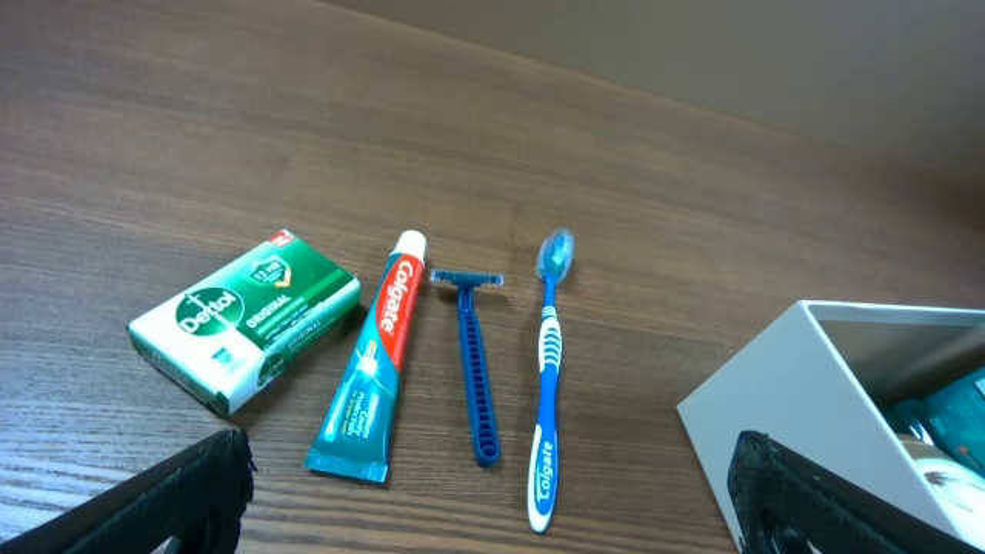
Tell me how far into the scene the green soap carton near (x=220, y=337) sits, measured from the camera. Report lengths in inches. 8 inches
open gripper how much for the green soap carton near (x=220, y=337)? Report lengths in inches. 2 inches
Figure out the length of the green soap carton near (x=220, y=337). Report lengths in inches. 3 inches
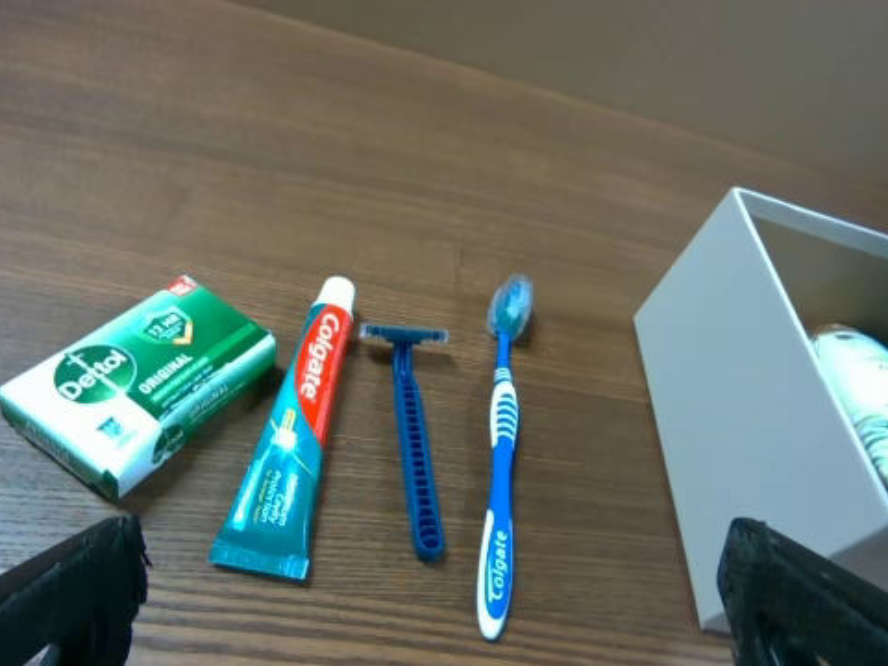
Tell me how far into the scene the green soap carton near (x=108, y=406) sits, measured from the camera. Report lengths in inches. 8 inches
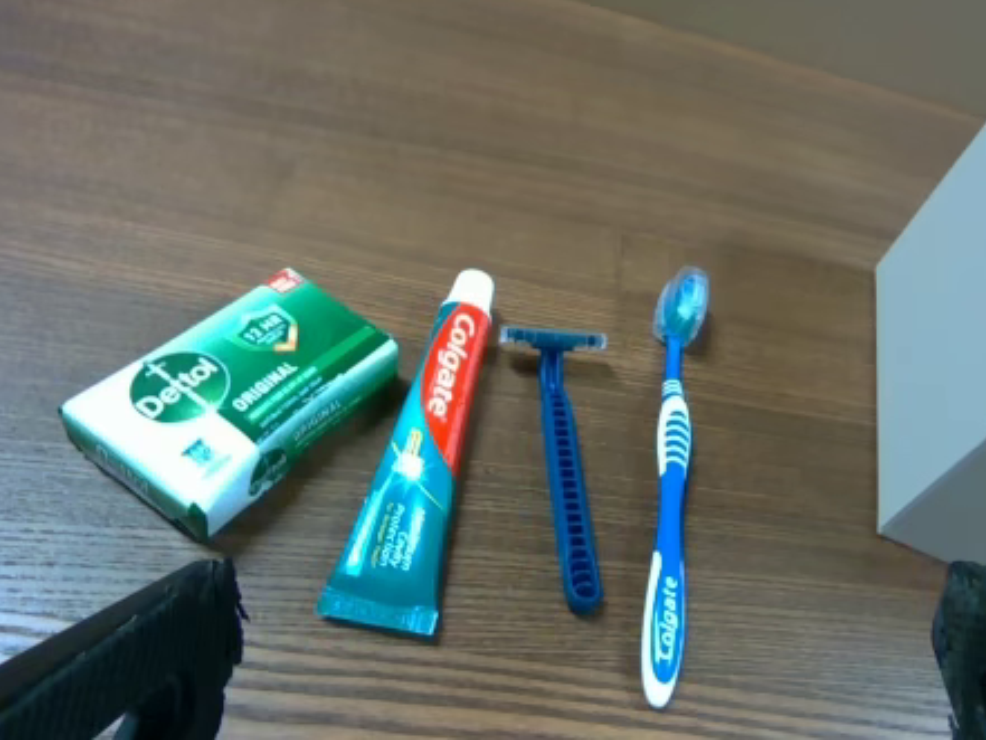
Tell me how far into the scene the green soap carton near (x=195, y=425) sits, measured from the camera. Report lengths in inches. 8 inches
